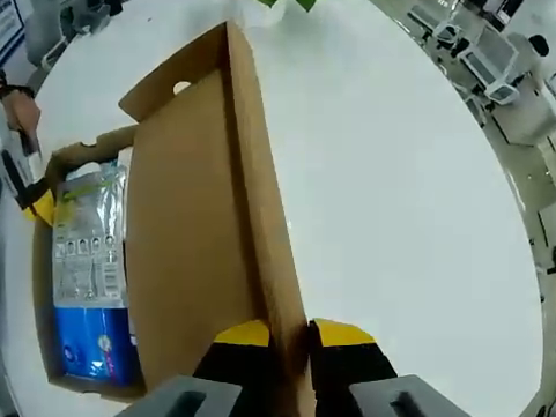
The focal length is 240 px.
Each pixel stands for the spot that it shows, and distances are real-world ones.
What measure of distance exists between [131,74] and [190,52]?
20.3 centimetres

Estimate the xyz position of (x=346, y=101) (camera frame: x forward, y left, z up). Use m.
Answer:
(0.346, -0.106, 0.169)

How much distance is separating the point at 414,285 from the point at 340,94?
30.6 cm

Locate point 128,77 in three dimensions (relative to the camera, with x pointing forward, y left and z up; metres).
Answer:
(0.290, 0.235, 0.205)

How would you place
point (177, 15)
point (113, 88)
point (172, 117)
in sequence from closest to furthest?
point (172, 117) → point (113, 88) → point (177, 15)

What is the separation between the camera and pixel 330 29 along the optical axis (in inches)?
16.03

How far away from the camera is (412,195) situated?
30.9 centimetres

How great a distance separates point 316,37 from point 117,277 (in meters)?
0.51

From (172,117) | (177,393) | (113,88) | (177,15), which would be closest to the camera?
(177,393)

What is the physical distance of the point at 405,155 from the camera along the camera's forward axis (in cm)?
32.5

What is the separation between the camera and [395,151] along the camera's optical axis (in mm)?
326

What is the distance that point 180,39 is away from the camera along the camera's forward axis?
365mm

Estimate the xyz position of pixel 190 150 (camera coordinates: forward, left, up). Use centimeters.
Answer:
(18.5, 7.1, 4.7)

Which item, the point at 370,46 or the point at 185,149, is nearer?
the point at 185,149

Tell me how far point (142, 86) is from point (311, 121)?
233 mm

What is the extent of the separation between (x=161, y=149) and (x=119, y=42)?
0.30 meters

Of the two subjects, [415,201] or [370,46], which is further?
[370,46]

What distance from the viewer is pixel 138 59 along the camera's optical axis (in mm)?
302

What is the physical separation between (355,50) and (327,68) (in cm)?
9.9

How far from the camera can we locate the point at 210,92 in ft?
0.66

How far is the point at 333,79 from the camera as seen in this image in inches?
14.14

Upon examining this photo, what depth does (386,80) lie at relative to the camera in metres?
0.37

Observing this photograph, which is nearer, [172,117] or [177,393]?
[177,393]
